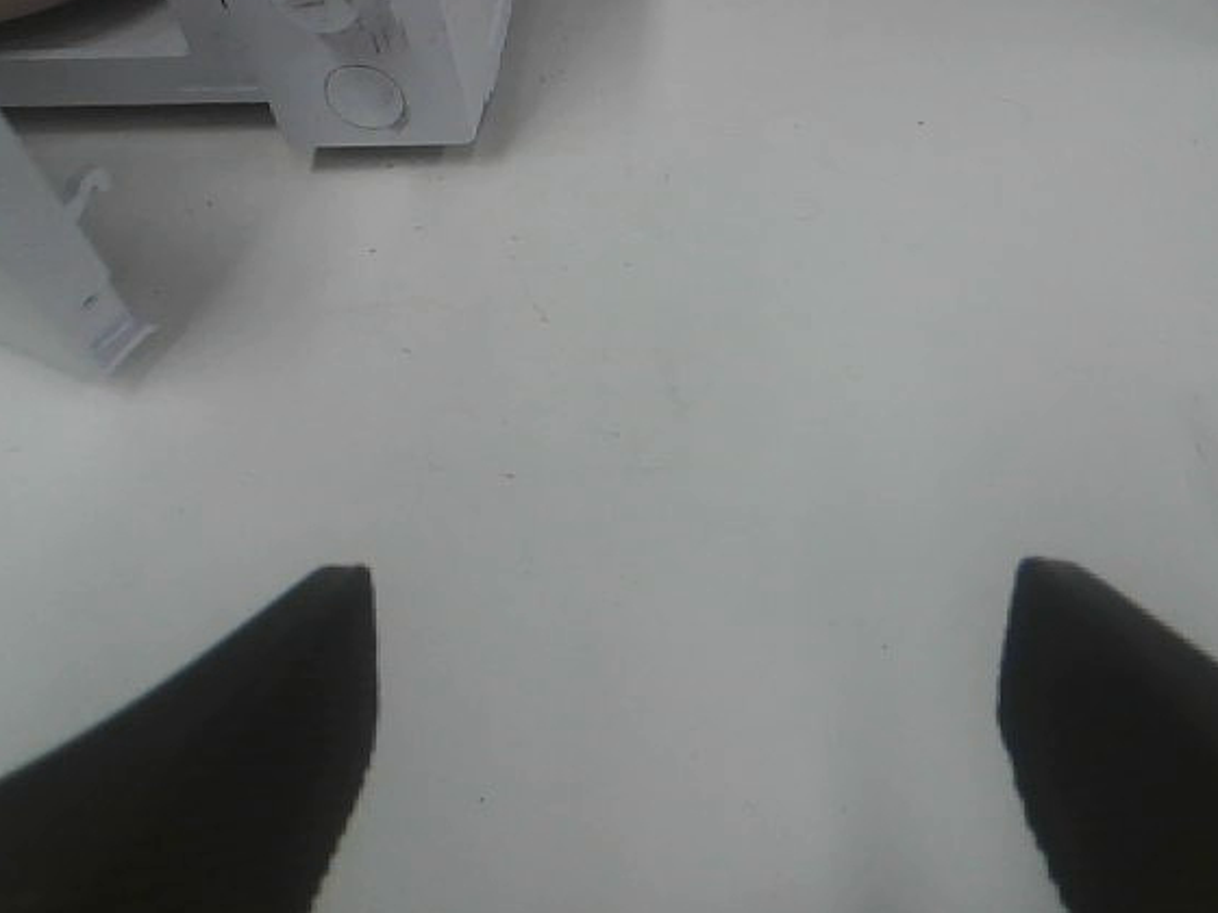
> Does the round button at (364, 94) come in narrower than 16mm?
no
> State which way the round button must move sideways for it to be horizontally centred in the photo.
right
